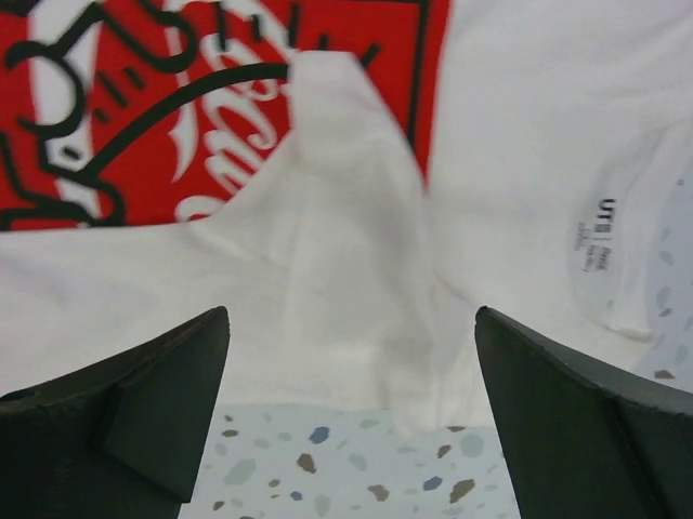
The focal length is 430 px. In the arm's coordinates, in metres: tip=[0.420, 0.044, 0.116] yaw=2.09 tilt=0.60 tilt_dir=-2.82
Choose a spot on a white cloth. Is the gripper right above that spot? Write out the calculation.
White cloth: pixel (314, 258)
Spot straight below the gripper: (330, 247)
Gap right in the image: about -0.009 m
Gap up in the image: about -0.006 m
Image right, in the arm's axes = (cos(yaw), sin(yaw)) = (cos(2.09), sin(2.09)) = (-0.496, 0.868)
Image up, in the arm's axes = (-sin(yaw), cos(yaw)) = (-0.868, -0.496)
Move = gap right * image right + gap up * image up = -0.009 * (-0.496, 0.868) + (-0.006) * (-0.868, -0.496) = (0.010, -0.005) m
Goal = tip + move = (0.420, 0.044) + (0.010, -0.005) = (0.430, 0.039) m
Length of the move = sqrt(0.010^2 + (-0.005)^2) = 0.011 m
Lined up (within 0.02 m)? 0.011 < 0.02, so yes
